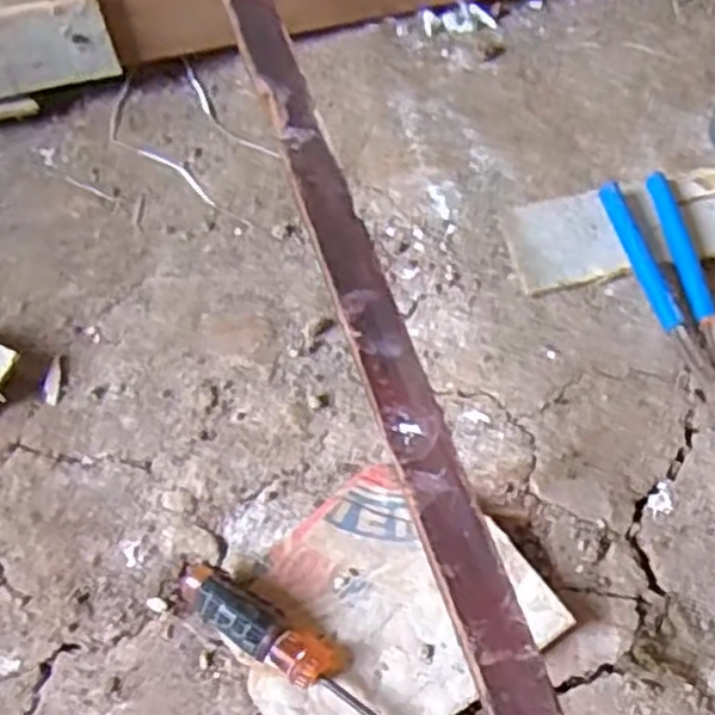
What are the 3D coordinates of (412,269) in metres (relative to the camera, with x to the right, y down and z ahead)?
(0.048, -0.069, 0.726)

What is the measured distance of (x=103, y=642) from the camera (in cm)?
55.1

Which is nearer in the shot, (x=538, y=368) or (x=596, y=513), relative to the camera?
(x=596, y=513)

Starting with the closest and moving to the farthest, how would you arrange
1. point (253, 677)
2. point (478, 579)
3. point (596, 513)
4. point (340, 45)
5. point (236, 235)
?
point (478, 579), point (253, 677), point (596, 513), point (236, 235), point (340, 45)

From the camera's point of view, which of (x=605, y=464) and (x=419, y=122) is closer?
(x=605, y=464)

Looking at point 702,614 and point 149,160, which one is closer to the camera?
point 702,614

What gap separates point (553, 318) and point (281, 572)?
0.983 ft

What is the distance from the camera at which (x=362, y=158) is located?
2.564 ft

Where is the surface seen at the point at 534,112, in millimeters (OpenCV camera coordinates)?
(161, -212, 796)

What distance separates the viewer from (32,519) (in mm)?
604

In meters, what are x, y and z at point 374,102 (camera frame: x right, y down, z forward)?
(0.019, -0.220, 0.812)

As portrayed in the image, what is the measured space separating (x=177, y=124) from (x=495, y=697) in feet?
1.977

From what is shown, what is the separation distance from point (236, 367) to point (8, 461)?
176 millimetres

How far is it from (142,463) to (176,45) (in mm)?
397

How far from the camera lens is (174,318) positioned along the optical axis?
0.705m

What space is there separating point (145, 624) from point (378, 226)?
1.254ft

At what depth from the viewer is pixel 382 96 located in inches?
32.10

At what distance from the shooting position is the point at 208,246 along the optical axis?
74.9 centimetres

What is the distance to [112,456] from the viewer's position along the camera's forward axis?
0.636 m

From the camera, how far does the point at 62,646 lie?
55.2 centimetres

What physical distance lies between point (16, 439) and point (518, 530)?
36.7 centimetres

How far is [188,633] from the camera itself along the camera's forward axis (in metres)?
0.551

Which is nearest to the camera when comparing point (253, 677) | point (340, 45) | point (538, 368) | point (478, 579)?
point (478, 579)
